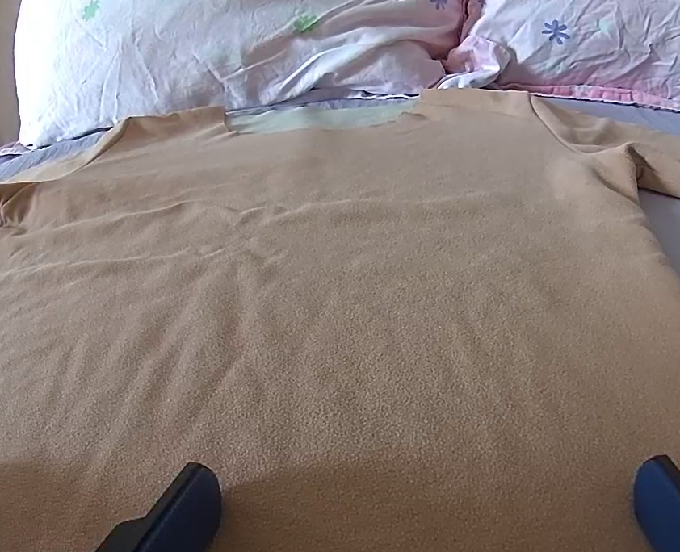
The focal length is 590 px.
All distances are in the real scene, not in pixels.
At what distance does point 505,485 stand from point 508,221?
11.5cm

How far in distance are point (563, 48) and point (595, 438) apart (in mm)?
456

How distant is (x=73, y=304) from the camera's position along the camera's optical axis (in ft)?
0.606

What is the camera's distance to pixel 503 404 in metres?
0.120

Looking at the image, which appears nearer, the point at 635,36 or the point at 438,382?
the point at 438,382

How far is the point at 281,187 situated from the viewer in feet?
0.782

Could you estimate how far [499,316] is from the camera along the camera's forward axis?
0.148 m

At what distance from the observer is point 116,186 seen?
27.6 cm

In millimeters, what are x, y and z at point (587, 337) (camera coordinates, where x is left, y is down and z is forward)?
(-68, 16, 135)

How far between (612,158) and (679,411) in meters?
0.162

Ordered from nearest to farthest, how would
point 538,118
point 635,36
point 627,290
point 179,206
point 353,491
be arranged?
point 353,491
point 627,290
point 179,206
point 538,118
point 635,36

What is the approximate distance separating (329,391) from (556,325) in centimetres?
6.7

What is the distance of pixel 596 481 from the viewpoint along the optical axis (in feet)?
0.318

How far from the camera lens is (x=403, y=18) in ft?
1.562

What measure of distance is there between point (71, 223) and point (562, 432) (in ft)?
0.800

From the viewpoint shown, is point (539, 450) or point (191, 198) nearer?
point (539, 450)

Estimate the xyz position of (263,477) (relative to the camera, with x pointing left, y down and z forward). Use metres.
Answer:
(0.018, 0.045, 0.113)

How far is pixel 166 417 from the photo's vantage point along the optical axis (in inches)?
5.20

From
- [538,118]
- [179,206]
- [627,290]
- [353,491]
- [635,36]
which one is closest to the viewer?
[353,491]

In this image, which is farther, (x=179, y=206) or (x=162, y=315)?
(x=179, y=206)

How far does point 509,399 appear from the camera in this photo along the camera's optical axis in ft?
0.399

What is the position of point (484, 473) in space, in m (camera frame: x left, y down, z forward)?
(-0.031, 0.042, 0.105)

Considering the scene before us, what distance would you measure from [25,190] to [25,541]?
0.255 metres
